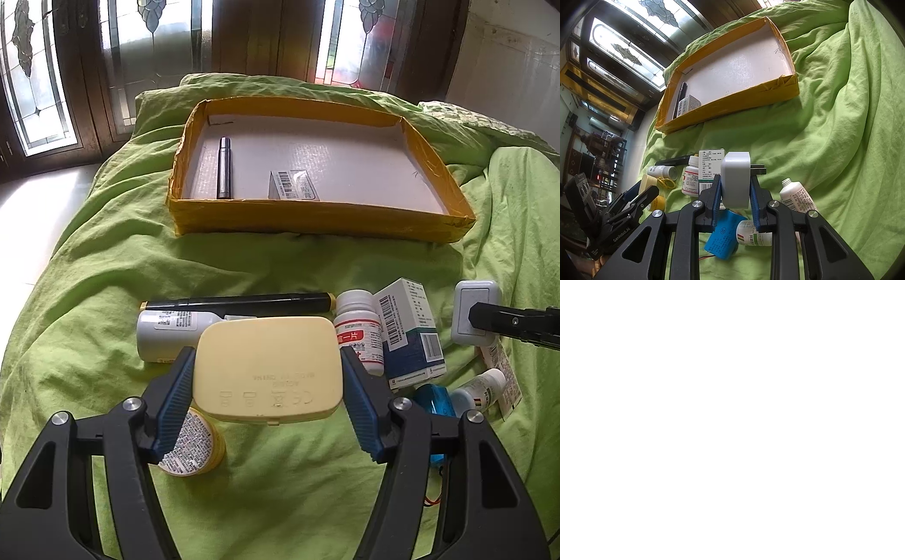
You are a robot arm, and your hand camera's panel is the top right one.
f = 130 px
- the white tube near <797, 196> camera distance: 4.2in
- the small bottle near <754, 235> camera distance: 4.4in
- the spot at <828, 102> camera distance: 5.3in
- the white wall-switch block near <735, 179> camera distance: 4.0in
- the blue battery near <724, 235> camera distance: 5.3in
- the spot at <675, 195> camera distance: 8.4in
